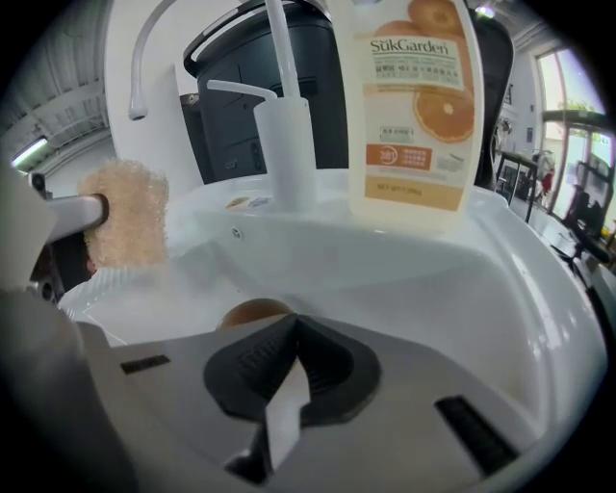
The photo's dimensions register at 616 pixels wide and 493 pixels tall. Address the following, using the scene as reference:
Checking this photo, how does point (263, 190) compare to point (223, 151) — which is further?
point (223, 151)

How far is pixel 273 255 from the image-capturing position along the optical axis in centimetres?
18.9

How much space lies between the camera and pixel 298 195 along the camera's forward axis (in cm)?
14.8

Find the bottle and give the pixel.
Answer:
[414,105]

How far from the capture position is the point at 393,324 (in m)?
0.139

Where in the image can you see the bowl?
[252, 312]

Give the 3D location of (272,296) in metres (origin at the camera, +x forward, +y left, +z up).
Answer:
(0.236, 0.047, -0.085)

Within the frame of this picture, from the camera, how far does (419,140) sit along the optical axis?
2.41 inches

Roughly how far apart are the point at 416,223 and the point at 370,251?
0.140 feet

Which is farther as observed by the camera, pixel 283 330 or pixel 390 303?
pixel 390 303

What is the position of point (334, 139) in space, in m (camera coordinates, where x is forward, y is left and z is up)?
(0.322, -0.088, 0.276)

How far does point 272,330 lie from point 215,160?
619mm

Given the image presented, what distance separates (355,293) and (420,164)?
129 millimetres

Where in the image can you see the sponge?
(122,214)

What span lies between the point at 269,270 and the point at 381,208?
16.5cm

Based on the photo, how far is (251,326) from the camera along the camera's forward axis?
0.270 ft

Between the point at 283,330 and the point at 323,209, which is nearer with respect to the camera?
the point at 283,330

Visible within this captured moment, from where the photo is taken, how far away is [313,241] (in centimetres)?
14.5

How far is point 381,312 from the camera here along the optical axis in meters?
0.140

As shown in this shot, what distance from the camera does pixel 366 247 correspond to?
0.117m
